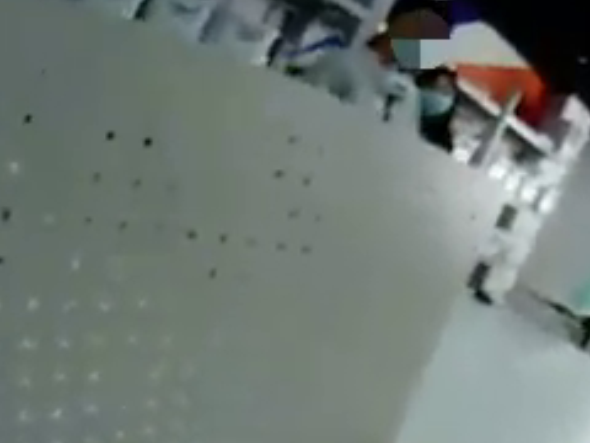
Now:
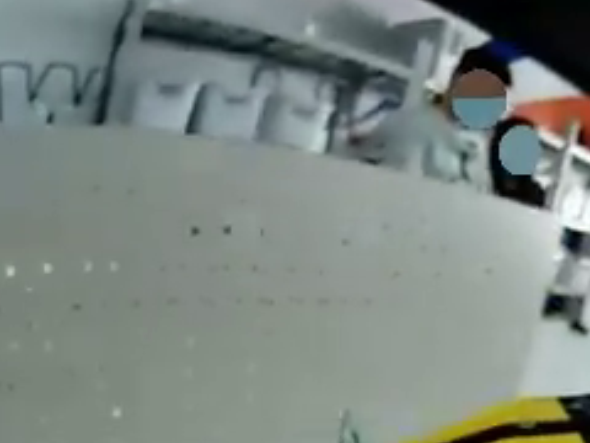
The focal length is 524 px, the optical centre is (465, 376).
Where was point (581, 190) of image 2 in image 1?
[507, 160]
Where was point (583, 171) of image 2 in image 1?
[513, 142]
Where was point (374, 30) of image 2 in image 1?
out of view
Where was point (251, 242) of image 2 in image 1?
[175, 159]
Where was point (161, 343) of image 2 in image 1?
[52, 267]
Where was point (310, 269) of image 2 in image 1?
[236, 201]
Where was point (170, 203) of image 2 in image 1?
[92, 98]
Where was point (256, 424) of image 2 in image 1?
[148, 373]
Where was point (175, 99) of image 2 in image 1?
out of view
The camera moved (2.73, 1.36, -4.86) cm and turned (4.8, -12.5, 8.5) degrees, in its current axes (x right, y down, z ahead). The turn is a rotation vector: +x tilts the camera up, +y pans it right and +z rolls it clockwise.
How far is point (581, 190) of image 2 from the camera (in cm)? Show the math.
Same point in image 1: (507, 160)
Lens distortion: too large to triangulate
Estimated depth ≈ 419.0 cm
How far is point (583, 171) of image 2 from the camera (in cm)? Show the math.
Same point in image 1: (513, 142)
Lens distortion: too large to triangulate
Estimated depth ≈ 414.7 cm
